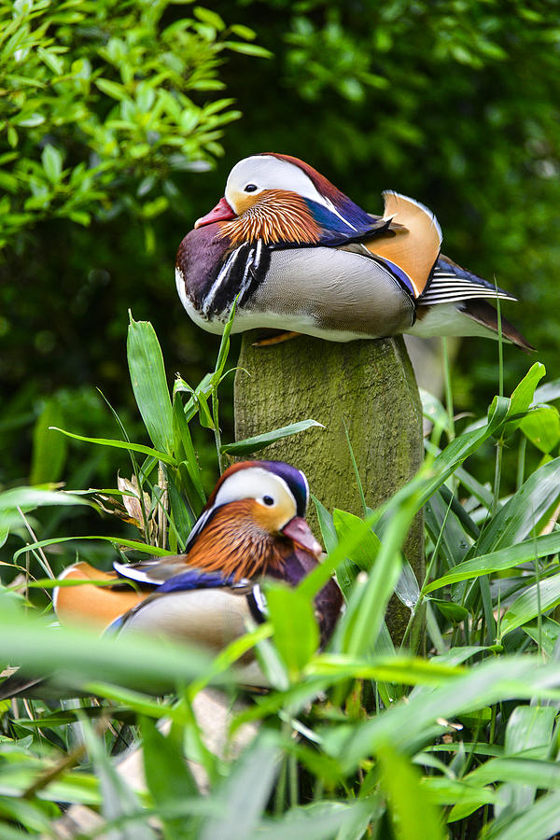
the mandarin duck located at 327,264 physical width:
133 mm
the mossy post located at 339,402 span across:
161 mm
